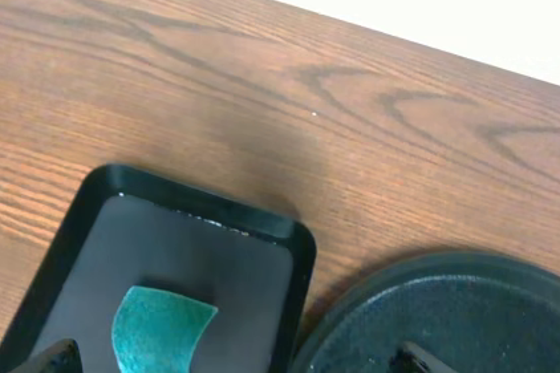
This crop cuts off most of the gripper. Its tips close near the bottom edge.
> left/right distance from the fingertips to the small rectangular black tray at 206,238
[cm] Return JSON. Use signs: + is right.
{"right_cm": -2.5}
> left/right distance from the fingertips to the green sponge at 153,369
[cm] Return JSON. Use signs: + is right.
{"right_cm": -5.6}
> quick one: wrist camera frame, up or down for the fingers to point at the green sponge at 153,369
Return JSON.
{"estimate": "down"}
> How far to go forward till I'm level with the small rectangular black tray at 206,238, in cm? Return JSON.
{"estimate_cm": 24.6}
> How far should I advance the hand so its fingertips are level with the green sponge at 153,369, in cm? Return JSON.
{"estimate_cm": 14.5}
